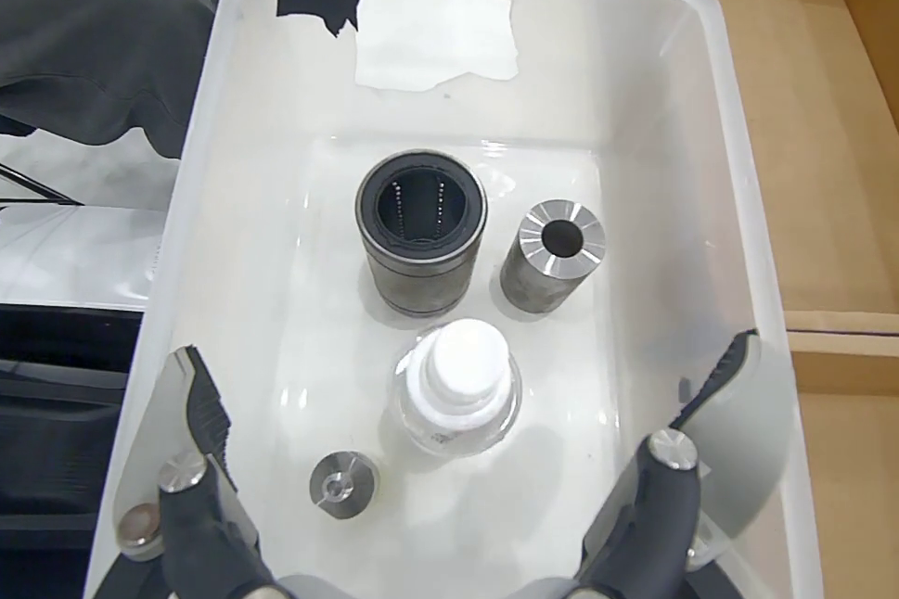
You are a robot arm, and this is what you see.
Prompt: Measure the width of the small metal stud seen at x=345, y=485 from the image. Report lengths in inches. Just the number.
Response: 1.0

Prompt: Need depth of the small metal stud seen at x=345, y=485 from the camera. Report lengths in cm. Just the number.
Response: 16.0

